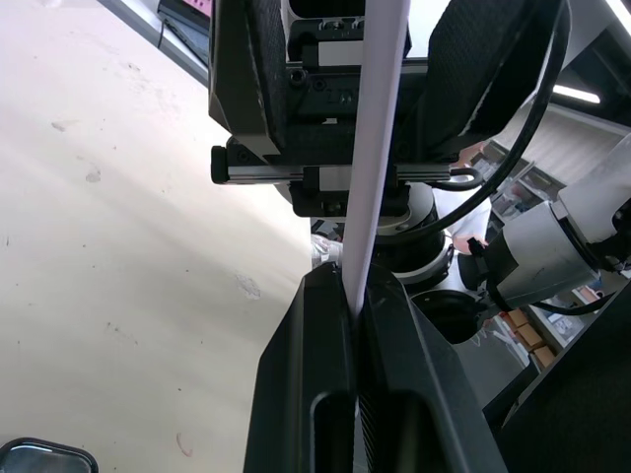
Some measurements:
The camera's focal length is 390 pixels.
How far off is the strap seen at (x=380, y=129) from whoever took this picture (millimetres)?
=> 60
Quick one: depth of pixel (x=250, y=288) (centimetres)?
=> 30.5
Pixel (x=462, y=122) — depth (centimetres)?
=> 7.5
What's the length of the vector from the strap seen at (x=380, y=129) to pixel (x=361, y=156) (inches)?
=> 0.2
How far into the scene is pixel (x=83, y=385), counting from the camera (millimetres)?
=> 167
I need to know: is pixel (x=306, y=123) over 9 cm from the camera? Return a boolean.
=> True
